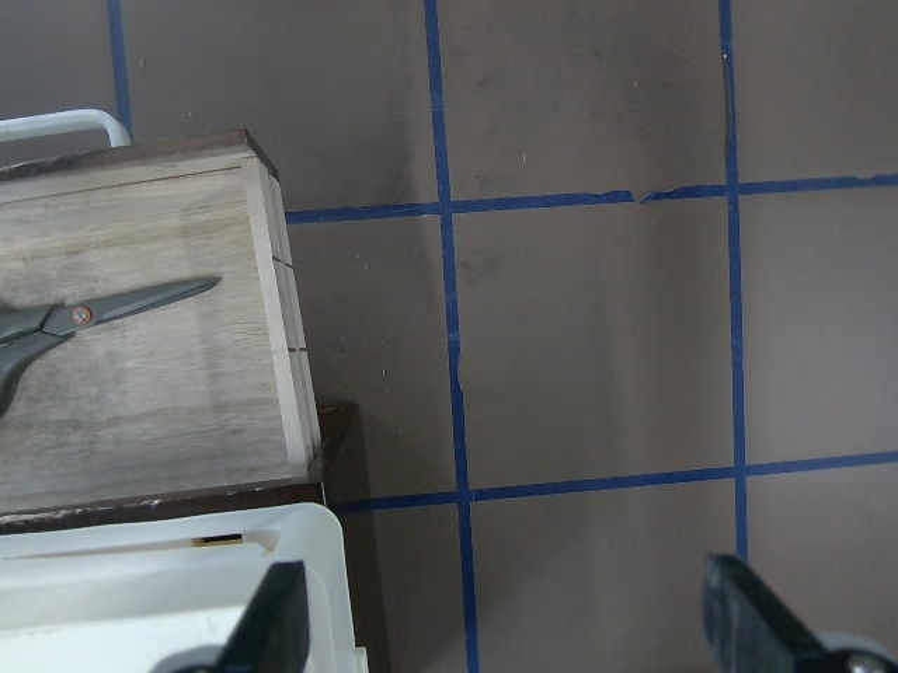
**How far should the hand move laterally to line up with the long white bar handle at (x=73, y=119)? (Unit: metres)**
left 0.226 m

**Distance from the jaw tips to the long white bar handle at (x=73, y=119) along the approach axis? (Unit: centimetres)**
21.8 cm

